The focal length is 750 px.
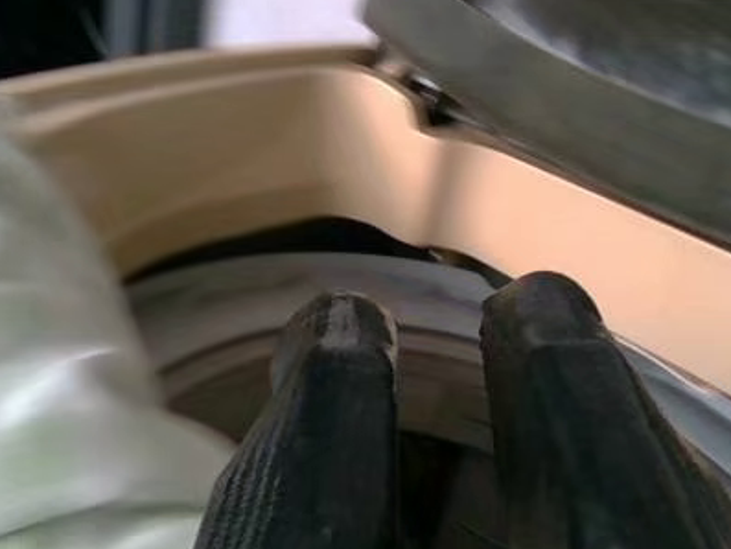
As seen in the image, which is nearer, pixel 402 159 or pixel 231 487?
pixel 231 487

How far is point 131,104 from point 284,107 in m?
0.096

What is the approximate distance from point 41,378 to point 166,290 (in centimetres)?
26.1

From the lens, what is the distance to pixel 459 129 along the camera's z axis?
17.19 inches

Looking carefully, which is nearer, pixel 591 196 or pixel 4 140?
pixel 4 140

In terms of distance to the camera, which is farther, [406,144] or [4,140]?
[406,144]

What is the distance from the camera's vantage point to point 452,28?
42.4 centimetres

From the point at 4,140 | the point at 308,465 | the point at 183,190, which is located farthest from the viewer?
the point at 183,190

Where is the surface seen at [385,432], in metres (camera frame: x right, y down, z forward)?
(0.002, 0.014, 0.067)

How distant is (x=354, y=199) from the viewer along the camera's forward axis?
46.1cm

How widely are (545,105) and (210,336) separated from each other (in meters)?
0.216

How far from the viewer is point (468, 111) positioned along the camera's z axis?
0.431 meters

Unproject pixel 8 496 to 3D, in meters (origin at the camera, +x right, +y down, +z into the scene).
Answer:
(-0.054, 0.034, 0.116)

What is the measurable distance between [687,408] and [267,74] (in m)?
0.281

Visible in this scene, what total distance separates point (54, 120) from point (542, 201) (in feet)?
0.809

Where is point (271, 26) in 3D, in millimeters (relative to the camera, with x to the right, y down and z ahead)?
(-96, -252, 762)

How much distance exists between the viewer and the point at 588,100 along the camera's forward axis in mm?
380

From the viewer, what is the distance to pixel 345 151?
0.446 meters

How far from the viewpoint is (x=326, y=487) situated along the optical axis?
0.203 ft

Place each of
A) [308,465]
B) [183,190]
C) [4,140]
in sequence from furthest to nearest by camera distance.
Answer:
[183,190], [4,140], [308,465]

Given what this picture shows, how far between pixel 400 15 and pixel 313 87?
0.073m

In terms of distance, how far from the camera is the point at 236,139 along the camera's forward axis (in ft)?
1.279

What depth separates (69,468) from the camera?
0.122 meters
